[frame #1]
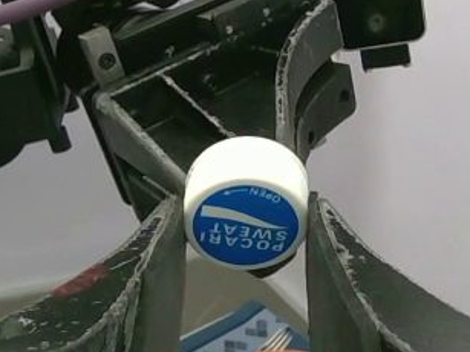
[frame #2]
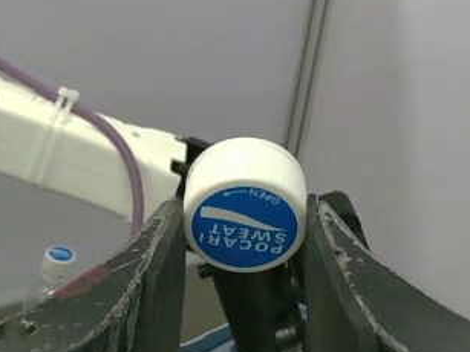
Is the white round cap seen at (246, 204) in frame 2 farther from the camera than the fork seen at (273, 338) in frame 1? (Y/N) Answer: N
